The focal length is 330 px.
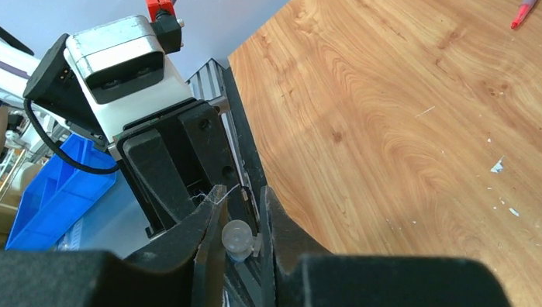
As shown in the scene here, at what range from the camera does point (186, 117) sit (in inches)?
7.70

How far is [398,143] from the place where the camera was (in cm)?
37.2

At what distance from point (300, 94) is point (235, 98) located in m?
0.157

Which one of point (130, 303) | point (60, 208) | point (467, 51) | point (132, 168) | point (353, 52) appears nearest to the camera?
point (130, 303)

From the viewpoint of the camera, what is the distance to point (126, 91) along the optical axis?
7.43 inches

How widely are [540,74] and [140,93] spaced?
0.349m

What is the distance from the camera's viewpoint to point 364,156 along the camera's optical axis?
0.391 metres

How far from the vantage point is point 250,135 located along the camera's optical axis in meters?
0.536

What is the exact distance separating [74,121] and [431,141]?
0.333 m

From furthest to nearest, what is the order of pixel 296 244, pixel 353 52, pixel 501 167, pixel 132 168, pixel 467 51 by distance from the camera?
pixel 353 52 → pixel 467 51 → pixel 501 167 → pixel 132 168 → pixel 296 244

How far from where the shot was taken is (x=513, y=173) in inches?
11.54

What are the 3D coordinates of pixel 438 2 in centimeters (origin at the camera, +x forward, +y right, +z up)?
(42.0, 20.9, 18.8)

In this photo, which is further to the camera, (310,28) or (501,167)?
(310,28)

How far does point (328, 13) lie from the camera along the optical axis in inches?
21.47

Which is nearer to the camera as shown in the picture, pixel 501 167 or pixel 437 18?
pixel 501 167

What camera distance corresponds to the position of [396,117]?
0.386 metres

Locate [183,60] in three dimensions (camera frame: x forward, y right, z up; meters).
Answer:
(0.719, -0.192, 0.202)

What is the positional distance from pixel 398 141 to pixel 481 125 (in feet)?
0.260

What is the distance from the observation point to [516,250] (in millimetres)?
269

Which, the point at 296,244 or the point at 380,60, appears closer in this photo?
the point at 296,244

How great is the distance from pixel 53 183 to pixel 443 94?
941 mm

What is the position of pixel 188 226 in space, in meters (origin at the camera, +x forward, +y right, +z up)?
(0.095, -0.024, -0.021)

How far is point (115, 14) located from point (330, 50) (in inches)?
16.05
